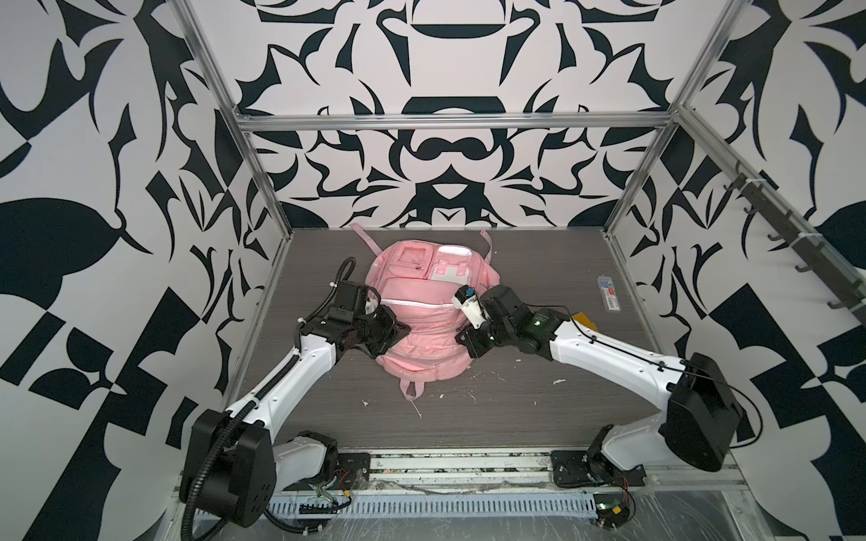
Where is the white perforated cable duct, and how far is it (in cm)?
(444, 504), 72.0 cm
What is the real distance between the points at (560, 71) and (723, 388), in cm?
78.5
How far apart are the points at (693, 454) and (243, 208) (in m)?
1.167
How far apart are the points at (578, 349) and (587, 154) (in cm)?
73.8
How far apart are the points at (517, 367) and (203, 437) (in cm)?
71.0
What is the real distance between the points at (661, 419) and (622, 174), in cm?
82.6
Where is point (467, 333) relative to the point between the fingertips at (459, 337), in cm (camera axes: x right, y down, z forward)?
0.8, -3.1, -10.8
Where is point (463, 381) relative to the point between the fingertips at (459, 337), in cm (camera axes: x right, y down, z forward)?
1.5, 12.8, 6.5
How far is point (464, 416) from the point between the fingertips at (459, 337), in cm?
19.6
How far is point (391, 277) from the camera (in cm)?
97.6
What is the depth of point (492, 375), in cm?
90.1
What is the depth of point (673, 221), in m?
0.972
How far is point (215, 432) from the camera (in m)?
0.413
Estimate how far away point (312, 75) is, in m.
0.878
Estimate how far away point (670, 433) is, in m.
0.456
